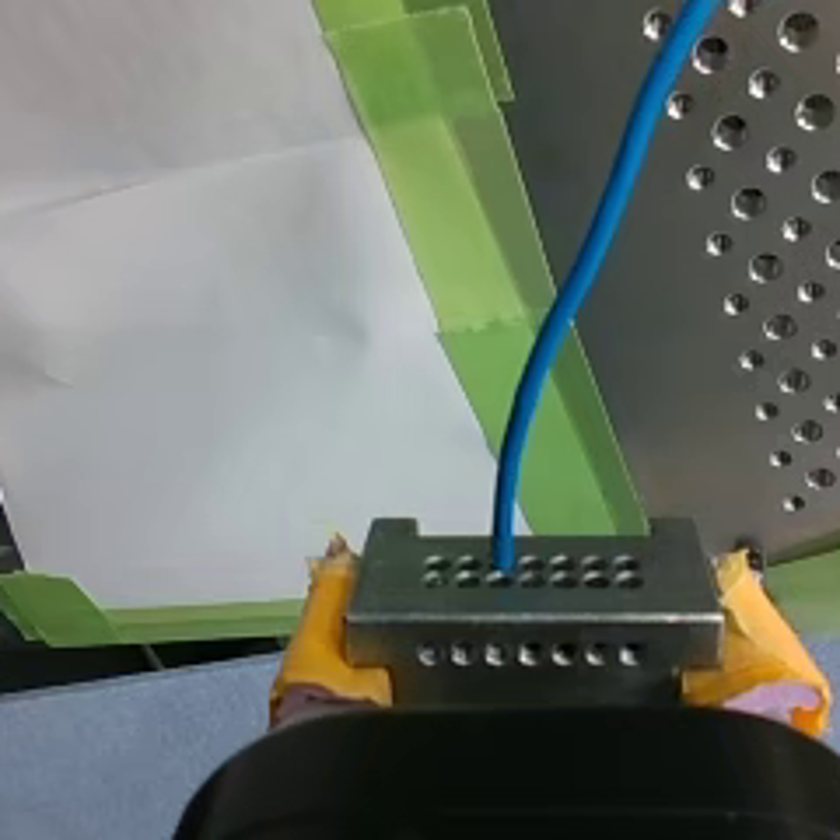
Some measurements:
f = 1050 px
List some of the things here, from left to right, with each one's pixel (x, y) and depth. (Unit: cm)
- green tape: [421, 92]; 27.3 cm
- green tape: [575, 477]; 36.0 cm

